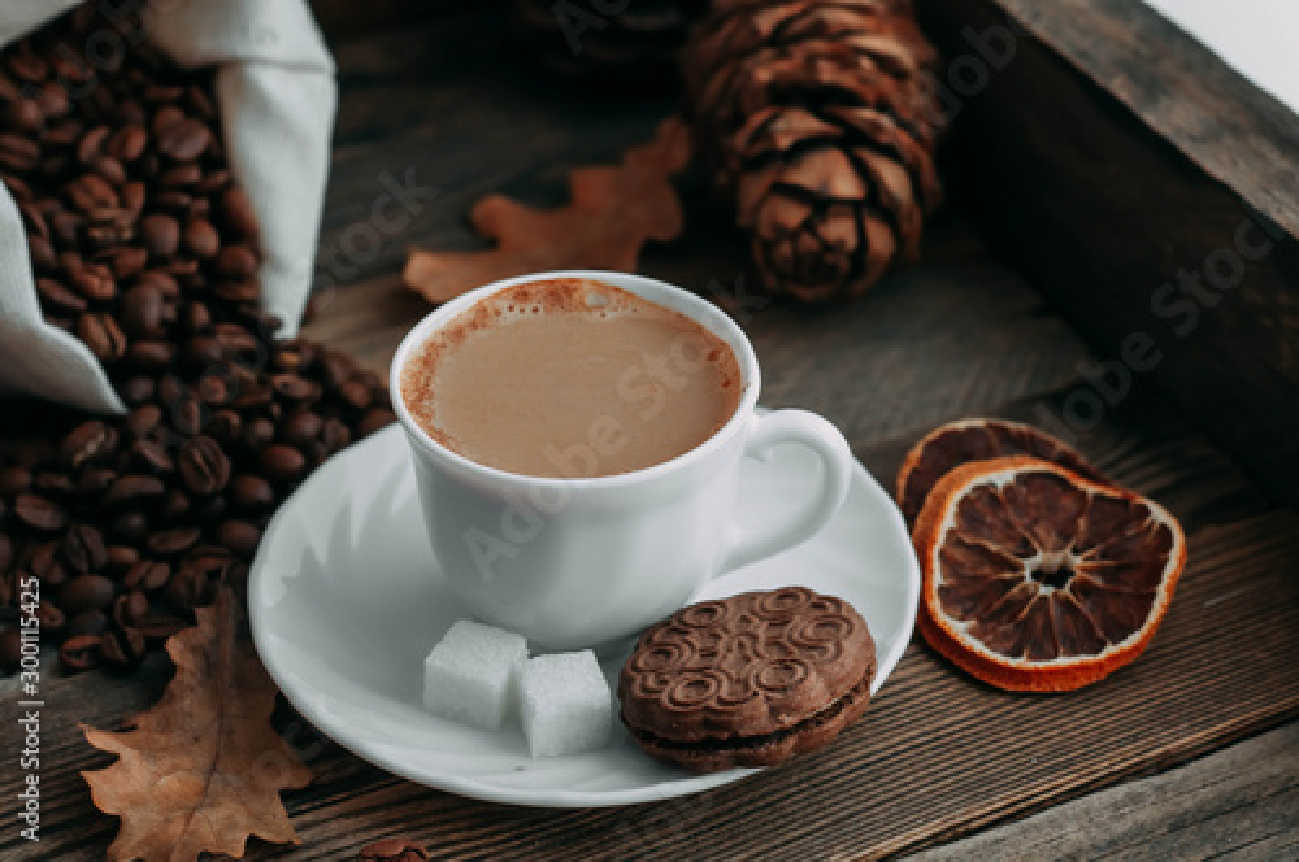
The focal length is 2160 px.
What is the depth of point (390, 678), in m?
0.389
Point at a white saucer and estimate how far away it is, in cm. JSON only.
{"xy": [401, 608], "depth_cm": 40.7}
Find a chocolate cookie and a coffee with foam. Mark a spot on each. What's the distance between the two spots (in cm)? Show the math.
Chocolate cookie: at (746, 678), depth ~ 36.4 cm
Coffee with foam: at (570, 380), depth ~ 38.9 cm
Gap in the image plane ~ 6.0 cm
Depth gap = 38.9 - 36.4 = 2.5 cm
Straight-line distance = sqrt(gap in the image plane**2 + depth gap**2) = sqrt(6.0**2 + 2.5**2) = 6.5 cm
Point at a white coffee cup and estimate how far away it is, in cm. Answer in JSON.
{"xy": [609, 520], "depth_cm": 36.9}
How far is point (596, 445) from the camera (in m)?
0.376
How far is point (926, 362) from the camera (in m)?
0.492
